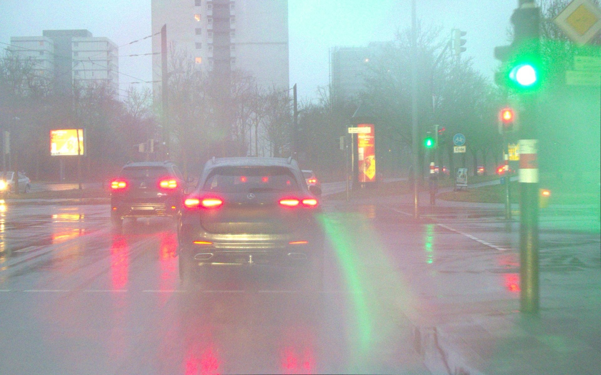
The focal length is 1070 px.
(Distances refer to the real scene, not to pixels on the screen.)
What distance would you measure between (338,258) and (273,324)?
1099 millimetres

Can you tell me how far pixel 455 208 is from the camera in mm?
10926

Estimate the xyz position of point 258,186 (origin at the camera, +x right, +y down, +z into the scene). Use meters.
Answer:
(-0.47, 0.03, 12.75)

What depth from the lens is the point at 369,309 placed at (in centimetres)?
1266

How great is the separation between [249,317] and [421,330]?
3028 mm

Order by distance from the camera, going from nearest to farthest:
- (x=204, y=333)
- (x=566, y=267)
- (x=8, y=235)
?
(x=566, y=267), (x=204, y=333), (x=8, y=235)

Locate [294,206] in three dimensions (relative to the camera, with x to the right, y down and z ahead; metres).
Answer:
(-0.05, 0.27, 12.71)

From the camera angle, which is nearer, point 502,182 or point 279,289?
point 502,182

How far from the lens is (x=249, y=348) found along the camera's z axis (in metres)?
12.6

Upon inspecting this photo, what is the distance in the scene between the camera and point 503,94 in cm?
1084

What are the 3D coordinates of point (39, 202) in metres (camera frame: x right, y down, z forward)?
(-10.58, 0.77, 43.88)

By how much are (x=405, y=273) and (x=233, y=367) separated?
231 cm

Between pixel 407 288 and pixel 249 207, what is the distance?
2.21 meters

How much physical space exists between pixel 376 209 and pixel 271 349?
205 cm

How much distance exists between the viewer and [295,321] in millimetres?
12659

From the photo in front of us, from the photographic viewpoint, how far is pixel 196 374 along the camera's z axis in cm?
1262

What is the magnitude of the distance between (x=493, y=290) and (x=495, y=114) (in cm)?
177

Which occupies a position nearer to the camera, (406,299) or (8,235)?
(406,299)

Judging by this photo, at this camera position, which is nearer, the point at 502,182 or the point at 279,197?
the point at 502,182

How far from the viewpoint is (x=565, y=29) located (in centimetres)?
1067

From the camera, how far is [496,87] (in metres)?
10.8

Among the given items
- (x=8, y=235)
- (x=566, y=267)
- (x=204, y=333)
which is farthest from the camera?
(x=8, y=235)

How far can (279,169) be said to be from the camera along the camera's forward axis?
12729 mm
